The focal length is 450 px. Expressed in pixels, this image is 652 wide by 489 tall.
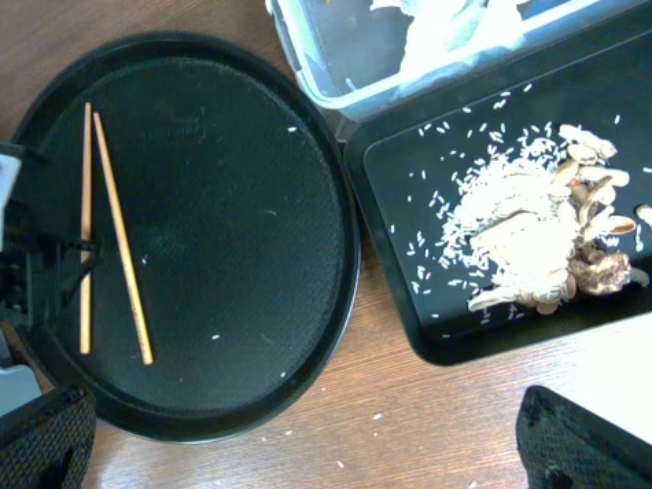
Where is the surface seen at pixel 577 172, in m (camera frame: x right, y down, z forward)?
(0.185, -0.053, 0.337)

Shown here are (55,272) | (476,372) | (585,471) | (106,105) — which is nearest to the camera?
(585,471)

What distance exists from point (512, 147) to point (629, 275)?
0.403 feet

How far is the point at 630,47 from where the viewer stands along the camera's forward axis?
1.075ft

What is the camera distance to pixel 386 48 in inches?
14.10

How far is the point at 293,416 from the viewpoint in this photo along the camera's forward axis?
0.396 metres

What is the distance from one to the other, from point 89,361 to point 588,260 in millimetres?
449

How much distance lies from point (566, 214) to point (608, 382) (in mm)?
130

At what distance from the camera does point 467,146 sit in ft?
1.157

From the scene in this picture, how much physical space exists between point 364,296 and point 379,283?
0.65 inches

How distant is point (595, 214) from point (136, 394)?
42.5 cm

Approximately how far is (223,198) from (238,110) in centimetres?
7.7

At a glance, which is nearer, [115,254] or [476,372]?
[476,372]

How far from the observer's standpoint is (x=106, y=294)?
0.423 m

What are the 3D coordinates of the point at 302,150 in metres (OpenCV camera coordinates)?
(-0.020, -0.079, 0.374)

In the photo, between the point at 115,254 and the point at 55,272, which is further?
the point at 115,254

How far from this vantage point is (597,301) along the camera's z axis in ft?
1.097

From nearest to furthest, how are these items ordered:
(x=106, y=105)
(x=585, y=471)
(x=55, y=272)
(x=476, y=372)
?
(x=585, y=471) → (x=55, y=272) → (x=476, y=372) → (x=106, y=105)

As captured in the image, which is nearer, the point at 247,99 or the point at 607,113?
the point at 607,113

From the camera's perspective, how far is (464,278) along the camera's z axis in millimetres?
358

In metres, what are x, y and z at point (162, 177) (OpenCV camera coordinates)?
(-0.151, -0.061, 0.402)

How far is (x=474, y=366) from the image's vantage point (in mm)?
363

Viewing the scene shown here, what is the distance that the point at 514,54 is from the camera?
1.083ft
